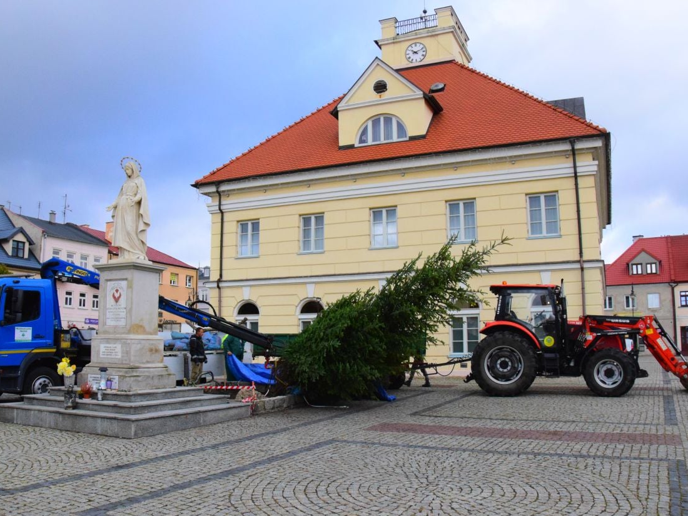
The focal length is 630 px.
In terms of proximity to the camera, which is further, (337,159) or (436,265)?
(337,159)

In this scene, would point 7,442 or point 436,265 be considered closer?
point 7,442

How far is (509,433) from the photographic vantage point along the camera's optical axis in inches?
357

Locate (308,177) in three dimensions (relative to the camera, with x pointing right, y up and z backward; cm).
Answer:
(-125, 283, -2211)

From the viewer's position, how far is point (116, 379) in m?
9.95

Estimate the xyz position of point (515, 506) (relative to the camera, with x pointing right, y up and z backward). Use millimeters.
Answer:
(1433, -2079, -5268)

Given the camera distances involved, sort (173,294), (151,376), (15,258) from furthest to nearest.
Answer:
(173,294)
(15,258)
(151,376)

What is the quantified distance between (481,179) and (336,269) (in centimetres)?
571

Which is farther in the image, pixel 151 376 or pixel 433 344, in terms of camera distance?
pixel 433 344

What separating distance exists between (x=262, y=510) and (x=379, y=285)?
52.3 feet

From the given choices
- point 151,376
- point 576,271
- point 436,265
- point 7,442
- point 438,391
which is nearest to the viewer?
point 7,442

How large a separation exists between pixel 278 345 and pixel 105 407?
13.0 ft

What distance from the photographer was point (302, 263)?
72.6 ft

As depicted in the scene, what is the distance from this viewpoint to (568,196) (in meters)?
19.1

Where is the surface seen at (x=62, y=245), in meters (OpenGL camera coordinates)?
(-20.99, 0.94, -46.20)

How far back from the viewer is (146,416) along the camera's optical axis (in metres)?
8.82

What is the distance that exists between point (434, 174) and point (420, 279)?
367 inches

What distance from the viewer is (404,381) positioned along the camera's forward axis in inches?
649

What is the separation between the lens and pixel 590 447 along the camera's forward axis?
7854mm

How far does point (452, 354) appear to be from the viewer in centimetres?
1986

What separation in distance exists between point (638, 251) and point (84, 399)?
53738 millimetres

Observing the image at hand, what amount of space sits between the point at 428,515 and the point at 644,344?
11319 millimetres

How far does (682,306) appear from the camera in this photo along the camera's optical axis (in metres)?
50.8
